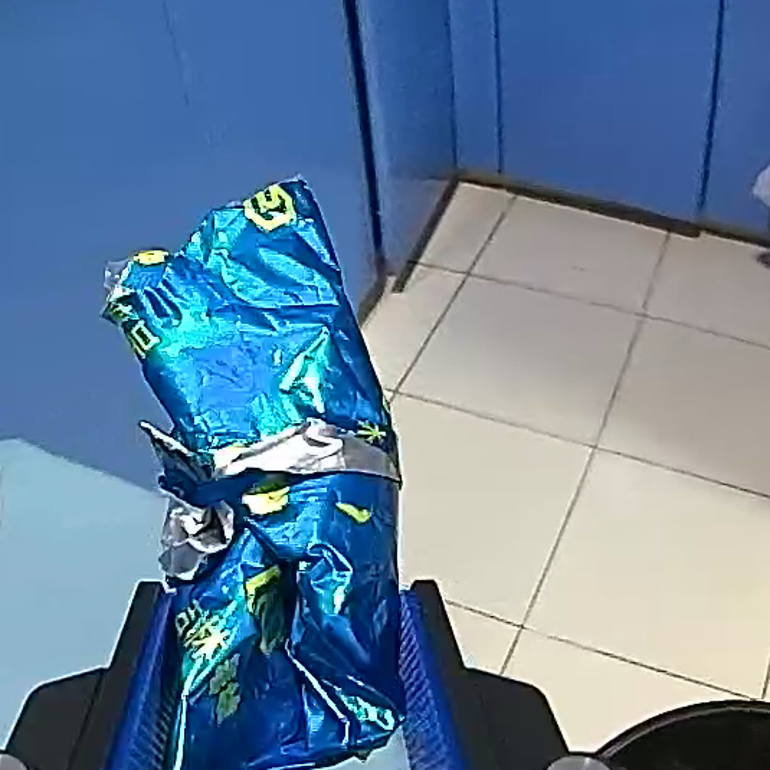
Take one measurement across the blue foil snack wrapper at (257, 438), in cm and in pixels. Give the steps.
Actual size ≈ 8.1 cm
Endpoints: (231, 204), (295, 769)
Size in pixels = sqrt((295 - 231)^2 + (769 - 204)^2) = 569 px
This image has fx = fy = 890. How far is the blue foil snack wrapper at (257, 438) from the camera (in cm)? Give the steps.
Distance from the camera = focal length * actual size / size in pixels = 890 * 8.1 / 569 = 12.7 cm
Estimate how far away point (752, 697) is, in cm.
85.9
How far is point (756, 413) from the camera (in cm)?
114.5
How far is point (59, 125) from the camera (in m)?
0.711
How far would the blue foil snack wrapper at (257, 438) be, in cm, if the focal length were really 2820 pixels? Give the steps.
Distance from the camera = focal length * actual size / size in pixels = 2820 * 8.1 / 569 = 40.1 cm
